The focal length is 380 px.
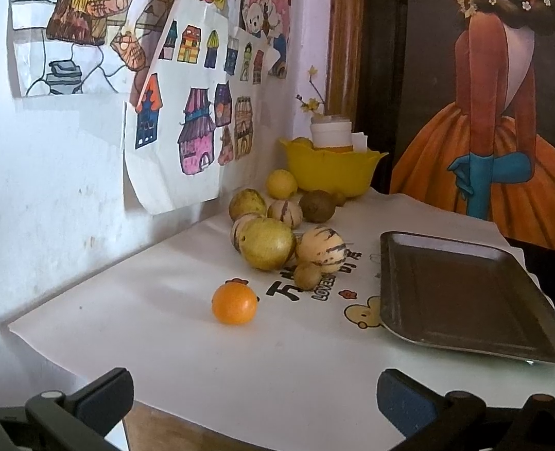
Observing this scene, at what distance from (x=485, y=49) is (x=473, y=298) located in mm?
838

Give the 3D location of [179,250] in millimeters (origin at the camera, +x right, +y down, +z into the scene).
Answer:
(-109, 27, 418)

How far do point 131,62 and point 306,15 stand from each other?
62.2cm

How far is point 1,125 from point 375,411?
320mm

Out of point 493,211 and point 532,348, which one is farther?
point 493,211

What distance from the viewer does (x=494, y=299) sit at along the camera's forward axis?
383mm

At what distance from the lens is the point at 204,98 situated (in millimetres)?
472

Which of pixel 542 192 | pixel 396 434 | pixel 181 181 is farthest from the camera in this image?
pixel 542 192

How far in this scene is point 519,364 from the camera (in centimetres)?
26.3

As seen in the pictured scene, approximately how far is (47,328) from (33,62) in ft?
0.669

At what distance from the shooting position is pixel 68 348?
0.745 ft

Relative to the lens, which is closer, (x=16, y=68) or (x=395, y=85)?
(x=16, y=68)

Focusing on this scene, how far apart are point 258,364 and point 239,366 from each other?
0.044 feet

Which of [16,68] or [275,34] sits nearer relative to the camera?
[16,68]

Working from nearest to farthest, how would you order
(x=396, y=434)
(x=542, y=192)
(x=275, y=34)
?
(x=396, y=434) < (x=275, y=34) < (x=542, y=192)

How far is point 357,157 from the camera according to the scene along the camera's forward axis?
27.19 inches

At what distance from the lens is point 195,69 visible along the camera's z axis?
437mm

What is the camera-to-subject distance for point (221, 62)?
484 mm

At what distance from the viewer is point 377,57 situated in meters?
0.983

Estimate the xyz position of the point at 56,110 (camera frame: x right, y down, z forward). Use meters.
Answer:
(-0.176, -0.099, 0.264)

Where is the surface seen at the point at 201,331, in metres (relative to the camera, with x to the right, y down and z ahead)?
(-0.057, 0.080, 0.278)

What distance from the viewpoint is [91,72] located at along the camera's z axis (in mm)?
290

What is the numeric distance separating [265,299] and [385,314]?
107 millimetres
